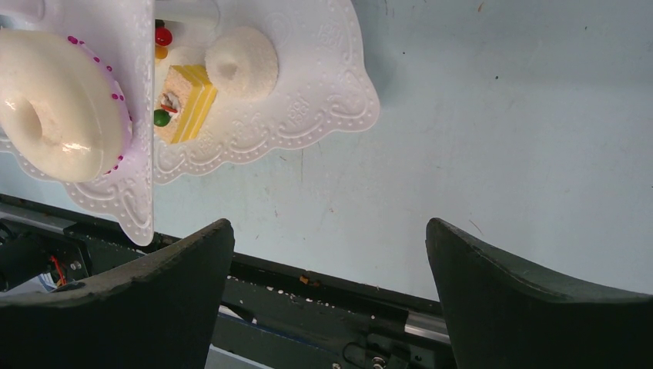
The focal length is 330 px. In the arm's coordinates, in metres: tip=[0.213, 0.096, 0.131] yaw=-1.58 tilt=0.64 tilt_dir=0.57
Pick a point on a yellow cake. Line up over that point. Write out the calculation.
Yellow cake: at (189, 90)
Going straight down, the gripper lands at: (392, 153)
Error right in the picture ~ -0.156 m
Error up in the picture ~ 0.050 m
Picture right, in the arm's axes = (cos(yaw), sin(yaw)) = (cos(-1.58), sin(-1.58)) = (-0.009, -1.000)
Picture up, in the arm's axes = (-sin(yaw), cos(yaw)) = (1.000, -0.009)
Move = error right * picture right + error up * picture up = -0.156 * (-0.009, -1.000) + 0.050 * (1.000, -0.009) = (0.051, 0.156) m
Goal = tip + move = (0.213, 0.096) + (0.051, 0.156) = (0.264, 0.252) m
Distance to move = sqrt(0.051**2 + 0.156**2) = 0.164 m
Lined up before the move (within 0.02 m)? 0.164 >= 0.02, so no
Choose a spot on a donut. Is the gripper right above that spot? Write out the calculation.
Donut: at (64, 114)
Going straight down, the gripper lands at: (392, 153)
Error right in the picture ~ -0.095 m
Error up in the picture ~ 0.051 m
Picture right, in the arm's axes = (cos(yaw), sin(yaw)) = (cos(-1.58), sin(-1.58)) = (-0.009, -1.000)
Picture up, in the arm's axes = (-sin(yaw), cos(yaw)) = (1.000, -0.009)
Move = error right * picture right + error up * picture up = -0.095 * (-0.009, -1.000) + 0.051 * (1.000, -0.009) = (0.052, 0.095) m
Goal = tip + move = (0.213, 0.096) + (0.052, 0.095) = (0.265, 0.191) m
Distance to move = sqrt(0.052**2 + 0.095**2) = 0.108 m
Lined up (within 0.02 m)? 0.108 >= 0.02, so no
